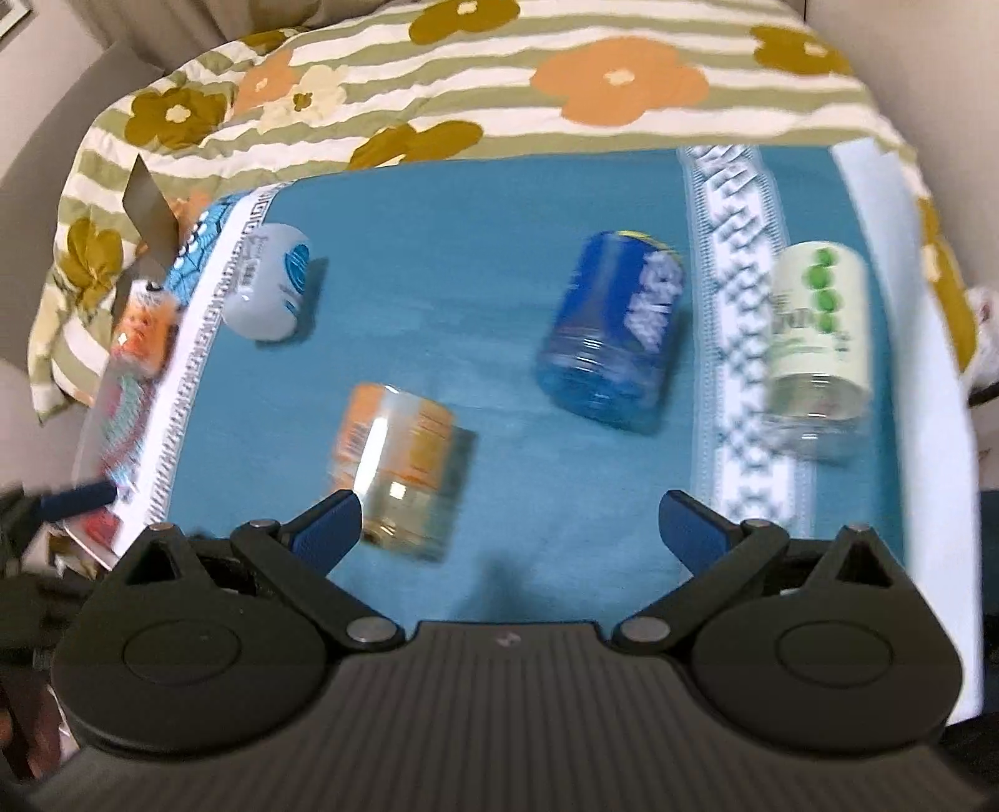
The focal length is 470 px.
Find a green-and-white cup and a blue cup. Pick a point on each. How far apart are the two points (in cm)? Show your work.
Green-and-white cup: pixel (818, 336), depth: about 18.9 cm
Blue cup: pixel (614, 331), depth: about 21.3 cm
Difference across the image: about 10.1 cm
Depth difference = 21.3 - 18.9 = 2.4 cm
Total distance = sqrt(difference across the image^2 + depth difference^2) = sqrt(10.1^2 + 2.4^2) = 10.4 cm
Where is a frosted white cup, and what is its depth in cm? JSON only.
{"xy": [272, 280], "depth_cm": 29.5}
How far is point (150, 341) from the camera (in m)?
0.338
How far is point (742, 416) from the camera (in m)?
0.241
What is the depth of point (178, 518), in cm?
30.2
